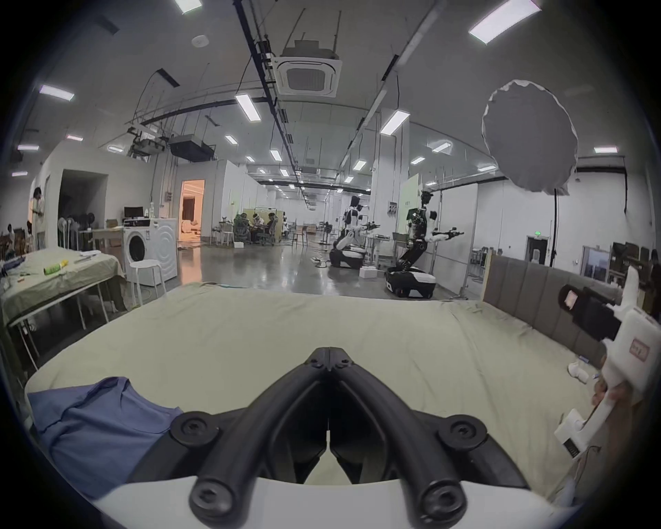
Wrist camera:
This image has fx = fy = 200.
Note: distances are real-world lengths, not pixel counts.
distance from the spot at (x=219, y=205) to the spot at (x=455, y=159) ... 10.00 meters
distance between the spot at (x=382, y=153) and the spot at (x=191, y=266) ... 6.42 meters
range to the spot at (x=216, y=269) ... 3.09 meters
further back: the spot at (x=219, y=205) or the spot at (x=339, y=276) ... The spot at (x=219, y=205)
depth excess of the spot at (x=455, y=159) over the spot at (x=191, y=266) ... 3.71 meters
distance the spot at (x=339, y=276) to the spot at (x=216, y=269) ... 2.24 meters
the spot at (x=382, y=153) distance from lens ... 5.79 meters
